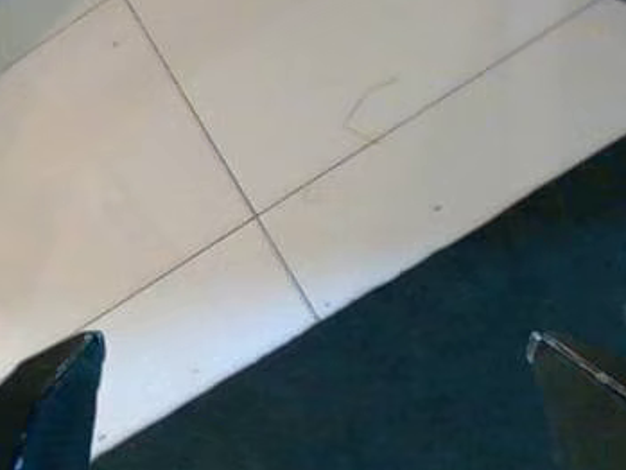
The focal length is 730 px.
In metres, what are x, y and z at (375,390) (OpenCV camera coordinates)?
(0.065, 0.164, 0.765)

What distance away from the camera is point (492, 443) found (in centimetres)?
70.6

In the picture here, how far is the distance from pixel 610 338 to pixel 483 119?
0.295 meters

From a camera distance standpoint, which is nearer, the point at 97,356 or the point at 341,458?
the point at 97,356

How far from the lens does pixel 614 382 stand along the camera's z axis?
9.1 cm

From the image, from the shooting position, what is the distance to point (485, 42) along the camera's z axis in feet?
3.034

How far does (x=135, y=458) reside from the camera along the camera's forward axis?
2.662 feet

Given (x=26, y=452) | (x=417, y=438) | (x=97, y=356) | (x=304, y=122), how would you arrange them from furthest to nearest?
(x=304, y=122) > (x=417, y=438) > (x=97, y=356) > (x=26, y=452)

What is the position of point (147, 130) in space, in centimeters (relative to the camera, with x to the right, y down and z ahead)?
(-23.6, -14.9, 102.4)

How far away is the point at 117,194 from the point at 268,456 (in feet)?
1.414

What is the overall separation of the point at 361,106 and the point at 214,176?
21.0cm

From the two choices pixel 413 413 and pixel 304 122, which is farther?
pixel 304 122

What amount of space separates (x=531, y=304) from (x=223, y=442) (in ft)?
1.179

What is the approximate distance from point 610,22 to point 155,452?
0.732 m

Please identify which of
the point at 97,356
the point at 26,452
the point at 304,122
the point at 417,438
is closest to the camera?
the point at 26,452

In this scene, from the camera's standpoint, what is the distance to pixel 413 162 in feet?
2.883

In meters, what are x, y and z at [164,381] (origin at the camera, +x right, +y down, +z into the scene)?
(-0.177, 0.173, 0.843)

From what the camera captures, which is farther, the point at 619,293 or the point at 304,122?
the point at 304,122

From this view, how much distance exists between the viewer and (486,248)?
80.6 centimetres

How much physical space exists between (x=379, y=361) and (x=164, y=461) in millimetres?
267

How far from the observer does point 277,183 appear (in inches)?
36.30

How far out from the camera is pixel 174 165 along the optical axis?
0.983 m

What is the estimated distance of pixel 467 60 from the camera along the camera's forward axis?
3.019 ft
